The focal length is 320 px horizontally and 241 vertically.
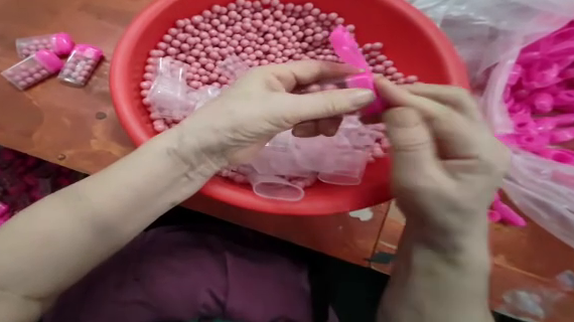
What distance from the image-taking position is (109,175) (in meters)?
0.20

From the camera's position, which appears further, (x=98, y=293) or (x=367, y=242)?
(x=367, y=242)

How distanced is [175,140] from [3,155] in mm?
637

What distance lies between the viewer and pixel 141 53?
28.1cm

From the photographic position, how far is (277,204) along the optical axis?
27.5 centimetres

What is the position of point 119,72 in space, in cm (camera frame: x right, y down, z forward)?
(-14.9, -10.6, 25.2)

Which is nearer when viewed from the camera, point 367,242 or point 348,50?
point 348,50

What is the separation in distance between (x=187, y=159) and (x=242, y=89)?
7.2cm

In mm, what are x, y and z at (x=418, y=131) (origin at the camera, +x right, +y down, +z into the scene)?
(75, -25, 218)

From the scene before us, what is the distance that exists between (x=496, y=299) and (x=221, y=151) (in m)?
0.41

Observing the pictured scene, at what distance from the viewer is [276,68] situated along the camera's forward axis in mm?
216

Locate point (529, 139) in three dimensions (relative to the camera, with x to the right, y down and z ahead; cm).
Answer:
(26.2, -3.9, 45.2)

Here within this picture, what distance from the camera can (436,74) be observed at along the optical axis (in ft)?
1.17

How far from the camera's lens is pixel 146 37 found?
274 mm

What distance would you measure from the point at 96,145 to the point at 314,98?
272 mm

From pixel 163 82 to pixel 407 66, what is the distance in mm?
264

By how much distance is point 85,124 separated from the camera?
0.33m

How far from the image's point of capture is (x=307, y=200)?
0.29 metres

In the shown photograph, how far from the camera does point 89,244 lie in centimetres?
20.6

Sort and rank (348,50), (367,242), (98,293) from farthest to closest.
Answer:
(367,242) > (98,293) > (348,50)

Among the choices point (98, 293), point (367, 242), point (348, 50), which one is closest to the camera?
point (348, 50)

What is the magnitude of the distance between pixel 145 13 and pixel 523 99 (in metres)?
0.49
